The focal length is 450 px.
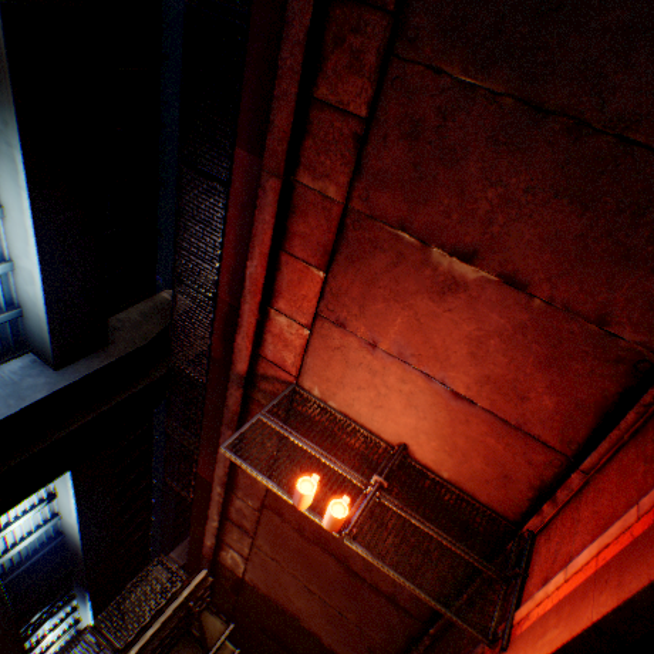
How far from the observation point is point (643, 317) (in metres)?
5.31

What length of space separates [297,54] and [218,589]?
15513 mm

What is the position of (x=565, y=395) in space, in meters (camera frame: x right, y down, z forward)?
(3.33, 0.96, 6.22)

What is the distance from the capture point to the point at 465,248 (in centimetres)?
614

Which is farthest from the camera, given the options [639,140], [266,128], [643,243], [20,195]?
[20,195]

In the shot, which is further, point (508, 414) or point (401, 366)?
point (401, 366)

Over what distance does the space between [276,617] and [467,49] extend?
15.1 metres

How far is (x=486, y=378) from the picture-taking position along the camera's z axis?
676 centimetres

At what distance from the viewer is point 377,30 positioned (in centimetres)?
558

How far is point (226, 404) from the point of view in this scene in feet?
33.4

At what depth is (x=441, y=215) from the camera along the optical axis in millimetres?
6131

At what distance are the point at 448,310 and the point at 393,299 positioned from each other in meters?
0.89

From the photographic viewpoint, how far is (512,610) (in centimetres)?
614

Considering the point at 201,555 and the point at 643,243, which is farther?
the point at 201,555

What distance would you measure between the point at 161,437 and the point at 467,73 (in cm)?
2973

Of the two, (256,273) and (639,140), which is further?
(256,273)

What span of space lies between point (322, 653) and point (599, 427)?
37.5ft

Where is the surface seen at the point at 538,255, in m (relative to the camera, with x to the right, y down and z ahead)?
(2.67, -0.91, 5.67)

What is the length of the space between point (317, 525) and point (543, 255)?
317 inches

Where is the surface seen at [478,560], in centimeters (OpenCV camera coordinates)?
(232, 358, 685)

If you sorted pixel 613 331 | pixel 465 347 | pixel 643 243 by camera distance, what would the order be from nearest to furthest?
pixel 643 243 < pixel 613 331 < pixel 465 347

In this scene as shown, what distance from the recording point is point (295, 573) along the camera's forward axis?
12.1m

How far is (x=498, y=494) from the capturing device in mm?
7502
